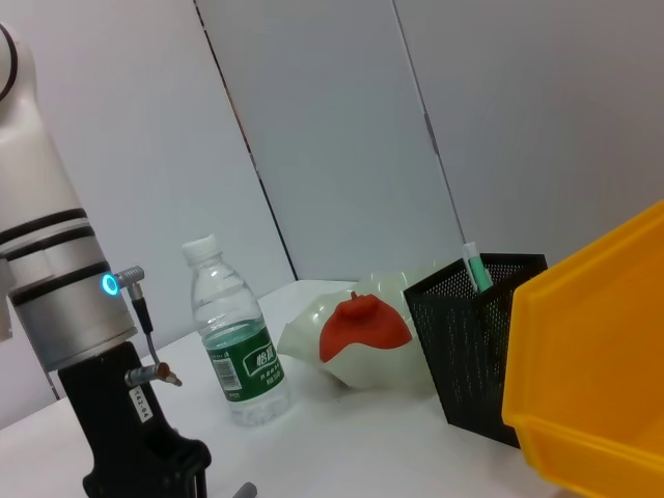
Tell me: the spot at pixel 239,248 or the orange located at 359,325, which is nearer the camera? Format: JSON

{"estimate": "orange located at 359,325"}

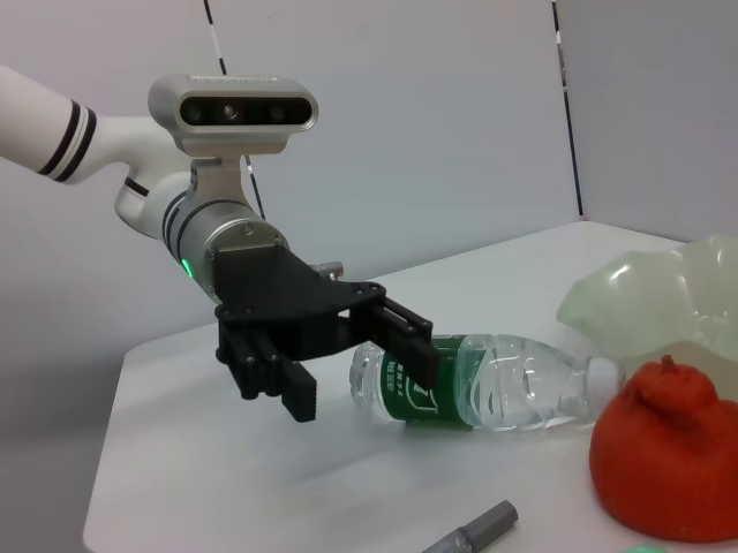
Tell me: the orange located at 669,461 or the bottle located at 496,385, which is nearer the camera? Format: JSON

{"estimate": "orange"}

